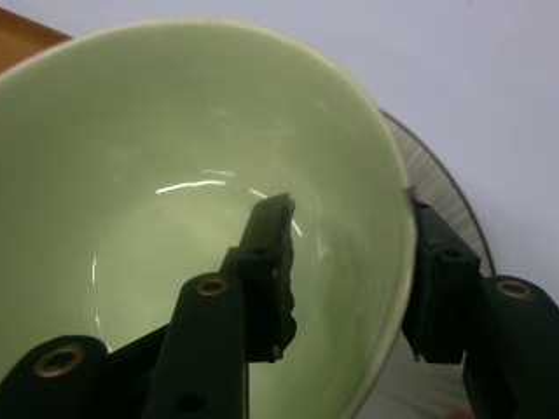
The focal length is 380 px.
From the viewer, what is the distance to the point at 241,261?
0.076 meters

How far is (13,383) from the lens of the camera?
55mm

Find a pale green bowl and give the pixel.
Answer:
[109, 217]

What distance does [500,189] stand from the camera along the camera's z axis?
0.159m

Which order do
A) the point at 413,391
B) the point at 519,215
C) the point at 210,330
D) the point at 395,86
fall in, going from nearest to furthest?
the point at 210,330, the point at 413,391, the point at 519,215, the point at 395,86

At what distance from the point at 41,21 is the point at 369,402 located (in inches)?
10.57

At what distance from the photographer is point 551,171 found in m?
0.160

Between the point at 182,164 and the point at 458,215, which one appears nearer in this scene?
the point at 458,215

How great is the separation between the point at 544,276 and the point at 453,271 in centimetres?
10.3

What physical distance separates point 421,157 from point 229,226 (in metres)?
0.085

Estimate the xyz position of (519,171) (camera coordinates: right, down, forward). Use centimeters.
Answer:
(10.7, -1.7, 16.2)

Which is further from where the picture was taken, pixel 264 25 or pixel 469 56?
pixel 264 25

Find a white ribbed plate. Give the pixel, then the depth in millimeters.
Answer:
(446, 199), 126 millimeters

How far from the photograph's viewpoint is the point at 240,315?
2.53 inches

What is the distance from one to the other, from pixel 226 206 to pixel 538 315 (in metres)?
0.130

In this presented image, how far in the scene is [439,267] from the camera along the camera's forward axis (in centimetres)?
7.0

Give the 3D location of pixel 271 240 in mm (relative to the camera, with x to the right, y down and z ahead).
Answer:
(-2, 6, 81)

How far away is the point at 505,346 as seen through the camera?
0.183ft

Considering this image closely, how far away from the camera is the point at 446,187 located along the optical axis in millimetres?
126
